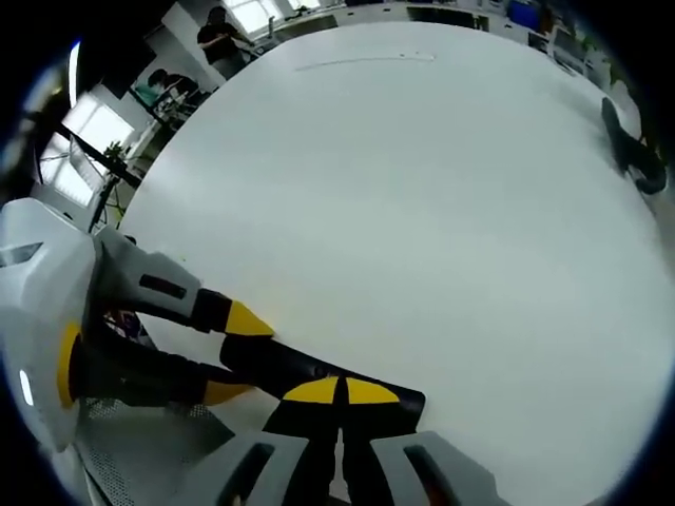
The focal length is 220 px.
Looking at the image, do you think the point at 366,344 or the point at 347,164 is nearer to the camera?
the point at 366,344

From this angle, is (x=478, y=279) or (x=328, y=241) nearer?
(x=478, y=279)

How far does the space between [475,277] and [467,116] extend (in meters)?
0.183

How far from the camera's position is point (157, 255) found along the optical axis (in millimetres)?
80

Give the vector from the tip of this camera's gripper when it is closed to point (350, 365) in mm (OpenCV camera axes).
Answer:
(-4, 8, 9)

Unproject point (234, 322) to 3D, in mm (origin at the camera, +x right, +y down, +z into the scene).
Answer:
(-62, 31, 121)

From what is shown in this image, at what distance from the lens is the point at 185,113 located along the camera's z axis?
122.6 centimetres

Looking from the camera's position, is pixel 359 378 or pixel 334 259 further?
pixel 334 259

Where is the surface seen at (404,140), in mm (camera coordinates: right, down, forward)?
(62, -123, 180)

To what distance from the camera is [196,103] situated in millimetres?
1249

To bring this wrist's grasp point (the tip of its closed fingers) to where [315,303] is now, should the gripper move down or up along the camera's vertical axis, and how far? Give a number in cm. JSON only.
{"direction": "up", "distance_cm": 3.1}

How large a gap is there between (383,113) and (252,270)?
0.216 m

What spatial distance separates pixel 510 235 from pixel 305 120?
0.852 feet

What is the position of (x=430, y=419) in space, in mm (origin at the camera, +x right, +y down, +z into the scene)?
(59, 95, 110)

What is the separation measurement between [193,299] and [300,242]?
9.8 centimetres

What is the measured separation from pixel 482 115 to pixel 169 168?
0.587m

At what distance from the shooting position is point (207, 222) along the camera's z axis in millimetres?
229

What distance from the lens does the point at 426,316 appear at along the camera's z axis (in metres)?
0.132

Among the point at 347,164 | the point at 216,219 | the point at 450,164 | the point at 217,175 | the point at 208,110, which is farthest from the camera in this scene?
the point at 208,110

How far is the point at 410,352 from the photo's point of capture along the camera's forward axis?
5.06 inches

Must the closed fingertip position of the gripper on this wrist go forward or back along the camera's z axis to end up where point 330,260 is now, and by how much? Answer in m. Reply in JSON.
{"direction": "forward", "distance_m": 0.037}

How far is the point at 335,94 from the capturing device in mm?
241

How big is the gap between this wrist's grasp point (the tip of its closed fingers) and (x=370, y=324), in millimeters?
26

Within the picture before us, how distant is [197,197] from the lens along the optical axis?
0.258 meters

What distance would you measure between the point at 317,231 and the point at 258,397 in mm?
142

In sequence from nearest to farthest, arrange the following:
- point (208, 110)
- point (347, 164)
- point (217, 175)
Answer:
point (347, 164)
point (217, 175)
point (208, 110)

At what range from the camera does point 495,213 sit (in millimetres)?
136
